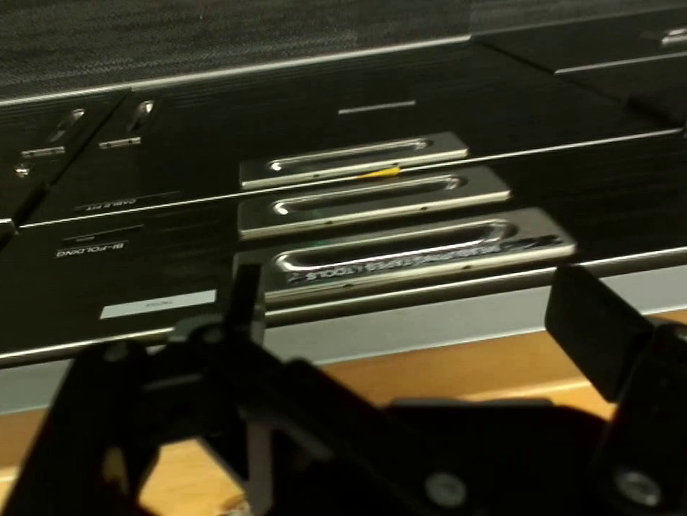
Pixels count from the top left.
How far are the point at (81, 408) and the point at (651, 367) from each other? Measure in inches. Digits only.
4.0
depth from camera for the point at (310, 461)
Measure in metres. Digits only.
0.084
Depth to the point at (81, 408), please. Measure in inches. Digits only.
3.4
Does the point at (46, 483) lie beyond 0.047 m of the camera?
yes
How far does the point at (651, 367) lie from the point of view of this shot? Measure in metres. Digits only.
0.100
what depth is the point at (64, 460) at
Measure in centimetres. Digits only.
7.7
